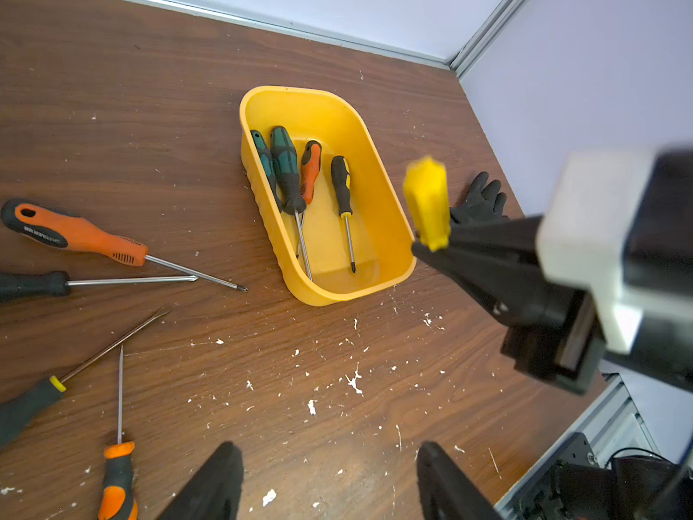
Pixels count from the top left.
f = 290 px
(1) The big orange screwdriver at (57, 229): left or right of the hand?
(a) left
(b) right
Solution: a
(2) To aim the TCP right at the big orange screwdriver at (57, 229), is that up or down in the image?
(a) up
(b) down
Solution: a
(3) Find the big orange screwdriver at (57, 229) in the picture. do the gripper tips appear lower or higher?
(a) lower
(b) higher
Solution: a
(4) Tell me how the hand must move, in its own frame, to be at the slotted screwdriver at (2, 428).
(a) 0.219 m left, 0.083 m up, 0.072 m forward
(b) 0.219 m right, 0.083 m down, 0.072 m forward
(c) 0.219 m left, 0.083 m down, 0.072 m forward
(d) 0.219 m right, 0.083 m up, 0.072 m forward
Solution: c
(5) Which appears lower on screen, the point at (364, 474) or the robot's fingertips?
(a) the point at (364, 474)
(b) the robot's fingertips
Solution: a
